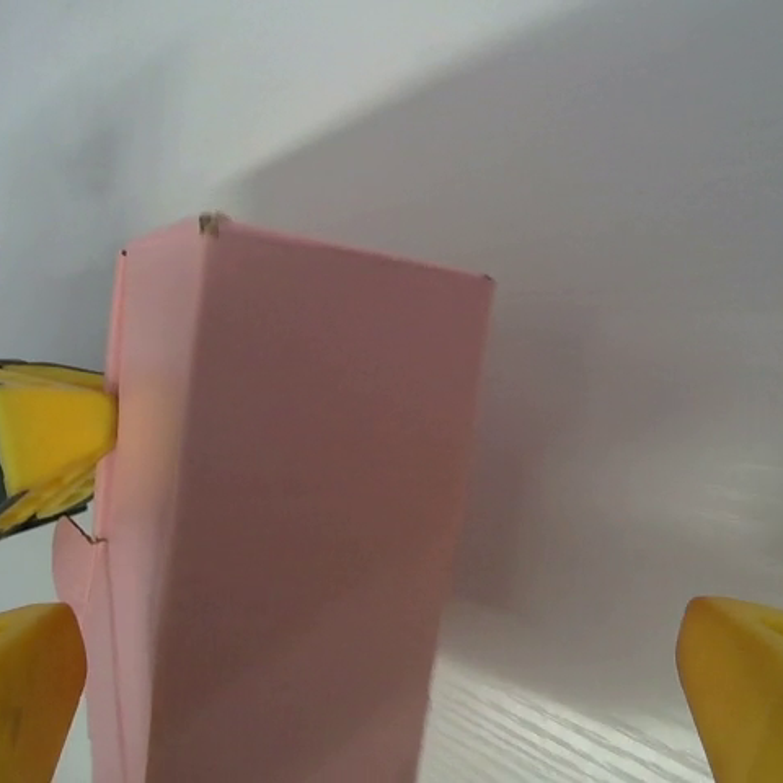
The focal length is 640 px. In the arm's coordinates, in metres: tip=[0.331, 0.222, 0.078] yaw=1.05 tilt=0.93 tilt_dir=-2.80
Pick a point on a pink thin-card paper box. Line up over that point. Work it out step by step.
Pink thin-card paper box: pixel (255, 591)
Spot straight below the gripper: (579, 577)
Gap right in the picture ≈ -0.011 m
Gap up in the picture ≈ 0.007 m, after correcting for the viewing angle (in raw pixels, the point is below the landing spot)
Picture right, in the arm's axes = (cos(yaw), sin(yaw)) = (cos(1.05), sin(1.05)) = (0.498, 0.867)
Picture up, in the arm's axes = (-sin(yaw), cos(yaw)) = (-0.867, 0.498)
Move = gap right × picture right + gap up × picture up = -0.011 × (0.498, 0.867) + 0.007 × (-0.867, 0.498) = (-0.012, -0.006) m
Target = tip + move = (0.331, 0.222) + (-0.012, -0.006) = (0.319, 0.216) m
Distance to move = √((-0.012)² + (-0.006)²) = 0.013 m
Already lined up (within 0.02 m)? 0.013 < 0.02, so yes
